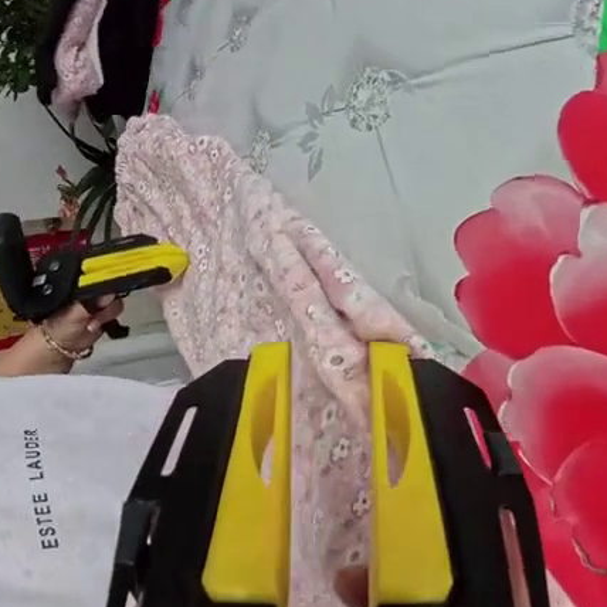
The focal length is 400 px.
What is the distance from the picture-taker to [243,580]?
5.5 centimetres

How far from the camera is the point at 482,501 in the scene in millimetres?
66

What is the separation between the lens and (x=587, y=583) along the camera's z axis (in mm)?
91

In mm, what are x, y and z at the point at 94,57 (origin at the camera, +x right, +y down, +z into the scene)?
(-301, -369, 484)

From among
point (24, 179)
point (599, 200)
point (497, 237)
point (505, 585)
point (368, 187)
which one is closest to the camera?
point (505, 585)

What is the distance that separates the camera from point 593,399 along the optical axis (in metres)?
0.099

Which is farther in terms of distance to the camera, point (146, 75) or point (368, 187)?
point (146, 75)

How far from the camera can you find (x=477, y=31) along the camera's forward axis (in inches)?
4.86

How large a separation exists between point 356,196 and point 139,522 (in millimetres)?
165

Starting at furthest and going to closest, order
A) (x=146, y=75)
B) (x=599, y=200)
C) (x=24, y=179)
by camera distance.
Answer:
(x=24, y=179) > (x=146, y=75) > (x=599, y=200)

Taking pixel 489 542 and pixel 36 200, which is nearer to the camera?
pixel 489 542

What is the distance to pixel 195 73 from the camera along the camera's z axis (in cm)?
37.5

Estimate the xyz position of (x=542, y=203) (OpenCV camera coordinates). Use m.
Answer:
(0.075, -0.033, 0.112)

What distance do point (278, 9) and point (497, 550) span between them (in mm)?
306

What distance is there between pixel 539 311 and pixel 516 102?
0.070 meters

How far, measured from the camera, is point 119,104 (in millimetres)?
570

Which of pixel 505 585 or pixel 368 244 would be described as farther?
pixel 368 244

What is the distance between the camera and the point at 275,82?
0.244m

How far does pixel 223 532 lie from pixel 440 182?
0.455 ft

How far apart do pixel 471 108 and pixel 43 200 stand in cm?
163.6

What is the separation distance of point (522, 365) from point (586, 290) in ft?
0.109

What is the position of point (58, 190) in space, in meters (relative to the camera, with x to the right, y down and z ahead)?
(-0.909, -0.446, 1.317)

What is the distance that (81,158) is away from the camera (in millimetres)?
1272
